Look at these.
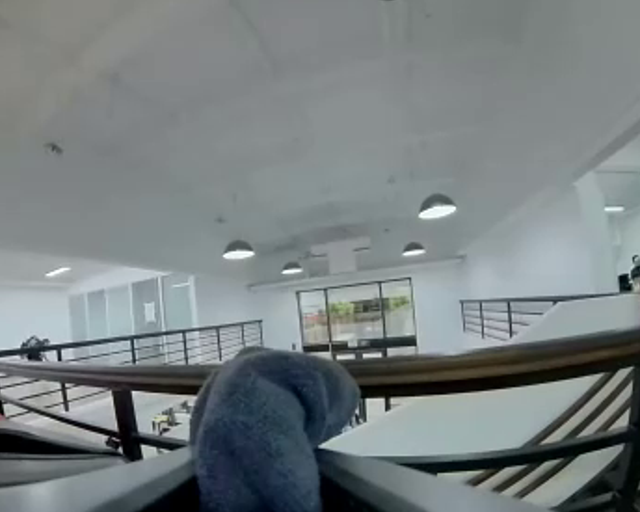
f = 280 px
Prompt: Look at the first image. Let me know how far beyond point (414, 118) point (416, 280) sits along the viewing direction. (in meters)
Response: about 4.17 metres

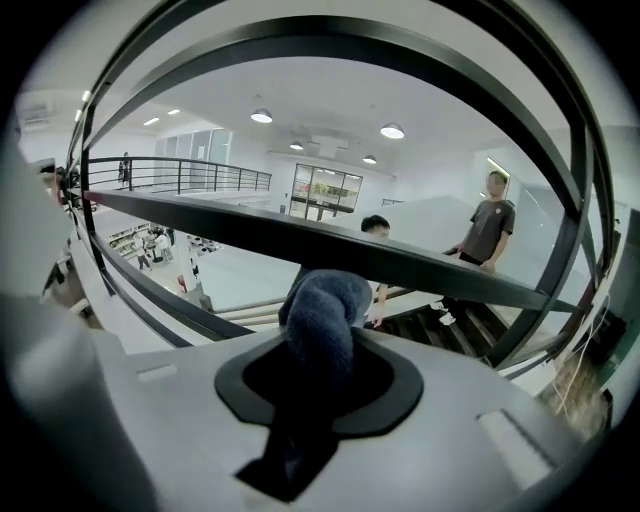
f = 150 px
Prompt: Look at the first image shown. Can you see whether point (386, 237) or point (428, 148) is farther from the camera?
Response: point (386, 237)

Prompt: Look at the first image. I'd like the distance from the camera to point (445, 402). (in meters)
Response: about 1.81 metres

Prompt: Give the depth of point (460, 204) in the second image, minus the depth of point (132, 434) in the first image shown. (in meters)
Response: 0.74 metres

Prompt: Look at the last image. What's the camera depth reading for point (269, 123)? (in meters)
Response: about 4.74 metres

